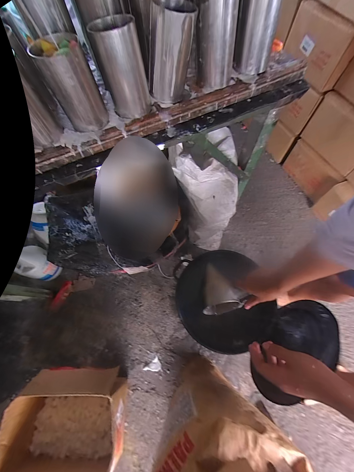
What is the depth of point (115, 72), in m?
0.302
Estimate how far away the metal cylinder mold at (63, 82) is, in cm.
32.4
